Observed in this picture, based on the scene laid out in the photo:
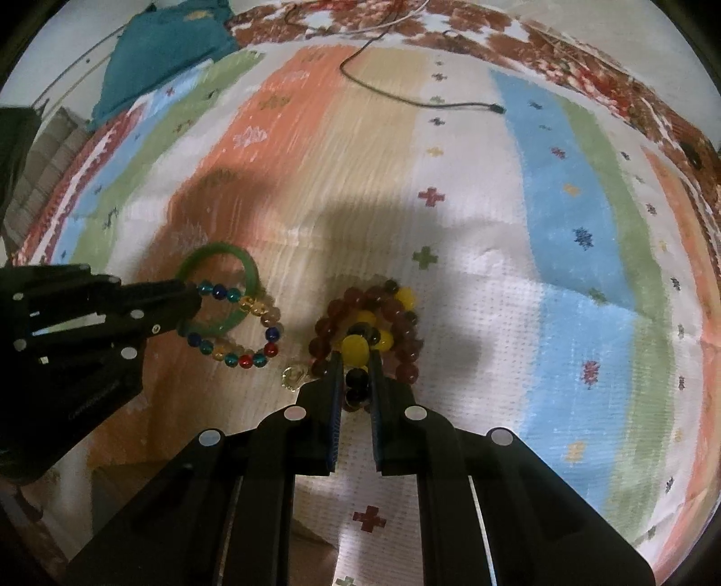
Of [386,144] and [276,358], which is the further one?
[386,144]

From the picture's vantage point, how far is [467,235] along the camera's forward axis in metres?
0.184

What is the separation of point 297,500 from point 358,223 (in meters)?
0.189

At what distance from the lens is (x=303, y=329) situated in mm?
171

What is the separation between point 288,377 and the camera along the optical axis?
160 millimetres

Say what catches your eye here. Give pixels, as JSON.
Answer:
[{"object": "yellow-black bead bracelet", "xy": [360, 336]}]

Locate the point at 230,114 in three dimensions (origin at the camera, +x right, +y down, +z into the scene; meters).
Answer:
(-0.160, -0.225, 0.263)

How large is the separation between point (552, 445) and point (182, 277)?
0.295 metres

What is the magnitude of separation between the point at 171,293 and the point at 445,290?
161mm

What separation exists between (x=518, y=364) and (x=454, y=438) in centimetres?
11.2

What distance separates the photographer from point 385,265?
18.1 cm

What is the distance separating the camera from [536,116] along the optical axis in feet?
0.815

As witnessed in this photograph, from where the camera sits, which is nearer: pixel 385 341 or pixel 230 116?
pixel 385 341

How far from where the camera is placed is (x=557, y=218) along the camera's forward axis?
7.40 inches

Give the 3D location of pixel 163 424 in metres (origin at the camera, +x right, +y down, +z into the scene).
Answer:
(-0.139, 0.091, 0.144)

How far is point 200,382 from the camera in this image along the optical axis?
15.8 cm

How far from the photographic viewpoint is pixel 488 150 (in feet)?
0.719
